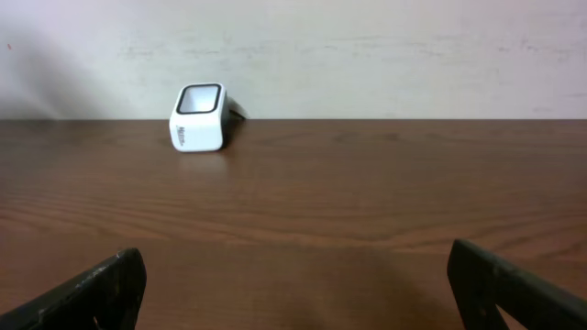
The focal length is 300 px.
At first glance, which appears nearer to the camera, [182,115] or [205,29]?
[182,115]

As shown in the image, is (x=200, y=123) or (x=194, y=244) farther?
(x=200, y=123)

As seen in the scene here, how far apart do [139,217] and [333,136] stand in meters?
0.34

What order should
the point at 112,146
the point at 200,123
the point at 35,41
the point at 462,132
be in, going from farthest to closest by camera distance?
the point at 35,41, the point at 112,146, the point at 462,132, the point at 200,123

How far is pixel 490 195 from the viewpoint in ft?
1.22

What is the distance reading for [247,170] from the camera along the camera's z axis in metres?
0.46

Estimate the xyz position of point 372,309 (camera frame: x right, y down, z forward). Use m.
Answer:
(0.071, 0.125, 0.255)

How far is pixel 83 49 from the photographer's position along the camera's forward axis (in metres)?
0.60

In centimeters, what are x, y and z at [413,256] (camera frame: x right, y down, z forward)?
(12.4, 9.4, 29.9)

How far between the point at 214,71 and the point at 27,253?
1.343 feet

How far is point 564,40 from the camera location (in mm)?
490

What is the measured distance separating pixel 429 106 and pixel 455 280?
0.55 m

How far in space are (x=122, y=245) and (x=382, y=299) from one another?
0.28 metres

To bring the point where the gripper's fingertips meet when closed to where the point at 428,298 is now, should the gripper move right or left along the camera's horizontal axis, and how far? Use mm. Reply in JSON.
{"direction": "right", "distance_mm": 122}

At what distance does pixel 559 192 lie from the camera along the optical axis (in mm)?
371

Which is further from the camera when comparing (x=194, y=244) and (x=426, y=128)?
(x=426, y=128)

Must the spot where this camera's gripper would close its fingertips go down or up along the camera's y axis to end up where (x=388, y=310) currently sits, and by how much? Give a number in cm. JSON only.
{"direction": "down", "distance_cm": 9.1}

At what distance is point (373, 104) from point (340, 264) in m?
0.38

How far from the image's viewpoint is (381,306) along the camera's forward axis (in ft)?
0.84

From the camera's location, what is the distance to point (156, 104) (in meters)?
0.65

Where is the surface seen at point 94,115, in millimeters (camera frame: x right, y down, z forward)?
(-454, -110, 682)

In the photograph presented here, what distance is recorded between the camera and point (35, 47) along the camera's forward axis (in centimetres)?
61.4

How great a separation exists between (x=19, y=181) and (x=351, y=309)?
1.777 ft

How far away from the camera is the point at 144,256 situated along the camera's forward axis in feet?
1.05

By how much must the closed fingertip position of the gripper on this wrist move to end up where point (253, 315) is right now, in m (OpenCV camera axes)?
(-0.032, 0.097, 0.161)

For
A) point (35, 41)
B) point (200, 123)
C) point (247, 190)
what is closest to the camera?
point (247, 190)

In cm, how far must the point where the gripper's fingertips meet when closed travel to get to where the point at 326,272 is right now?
21.1
